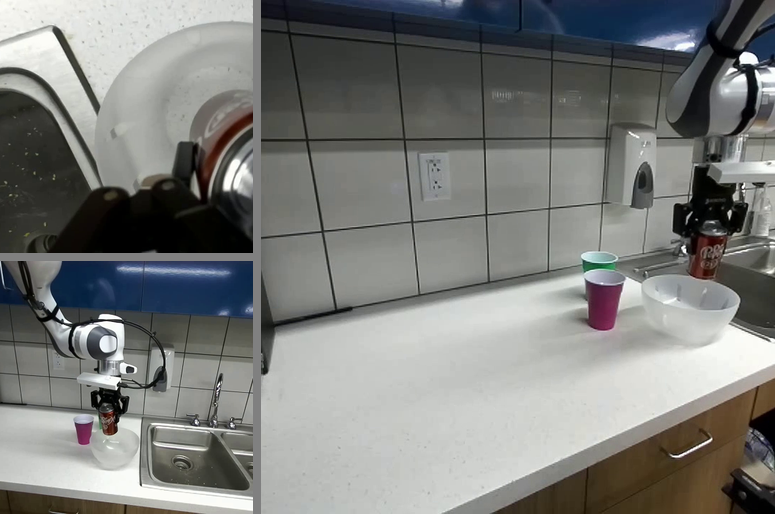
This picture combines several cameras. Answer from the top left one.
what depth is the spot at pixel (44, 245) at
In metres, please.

Approximately 0.432 metres.

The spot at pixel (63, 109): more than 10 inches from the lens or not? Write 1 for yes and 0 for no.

1

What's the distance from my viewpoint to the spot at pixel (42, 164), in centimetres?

39.6 centimetres, roughly.

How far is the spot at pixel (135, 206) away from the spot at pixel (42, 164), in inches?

They're about 11.4 inches apart.

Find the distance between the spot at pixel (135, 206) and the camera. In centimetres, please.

Its depth is about 12.0 centimetres.

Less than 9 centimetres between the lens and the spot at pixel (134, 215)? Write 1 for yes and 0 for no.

0

